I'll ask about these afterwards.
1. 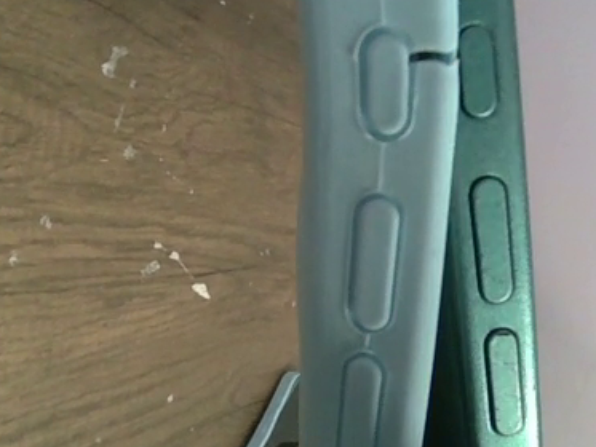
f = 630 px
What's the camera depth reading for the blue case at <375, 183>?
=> 50 millimeters
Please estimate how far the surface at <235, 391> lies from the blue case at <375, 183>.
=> 421 millimeters
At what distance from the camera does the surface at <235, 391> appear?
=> 449 millimeters
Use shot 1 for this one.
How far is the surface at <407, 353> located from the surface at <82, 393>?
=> 306 millimeters
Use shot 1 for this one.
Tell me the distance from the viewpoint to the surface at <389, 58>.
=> 48 millimeters
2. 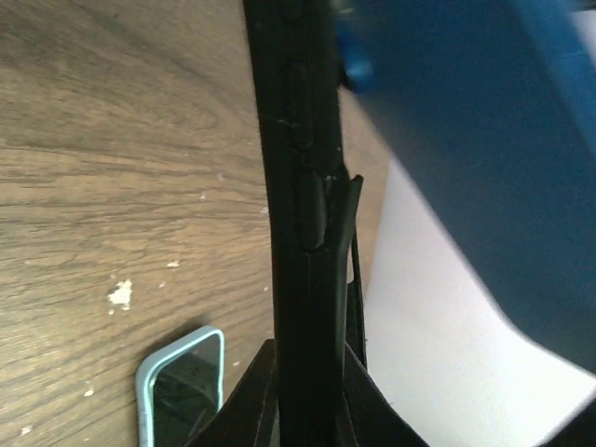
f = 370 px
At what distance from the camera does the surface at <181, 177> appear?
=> 247 millimeters
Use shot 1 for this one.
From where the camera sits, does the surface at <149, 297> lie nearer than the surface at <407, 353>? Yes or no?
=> No
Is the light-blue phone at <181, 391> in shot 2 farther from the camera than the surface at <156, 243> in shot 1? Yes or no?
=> No
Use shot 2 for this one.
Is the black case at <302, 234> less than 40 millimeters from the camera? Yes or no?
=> No
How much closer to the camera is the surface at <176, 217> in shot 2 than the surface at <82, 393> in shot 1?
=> 75 millimeters
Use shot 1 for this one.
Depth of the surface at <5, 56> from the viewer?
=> 274 millimeters
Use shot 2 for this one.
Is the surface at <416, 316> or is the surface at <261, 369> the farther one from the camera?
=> The surface at <416, 316>
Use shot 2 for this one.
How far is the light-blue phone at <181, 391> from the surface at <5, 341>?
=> 129 millimeters
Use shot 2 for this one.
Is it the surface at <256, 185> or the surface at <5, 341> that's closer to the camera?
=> The surface at <5, 341>
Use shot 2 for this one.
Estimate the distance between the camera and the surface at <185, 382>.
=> 268 millimeters
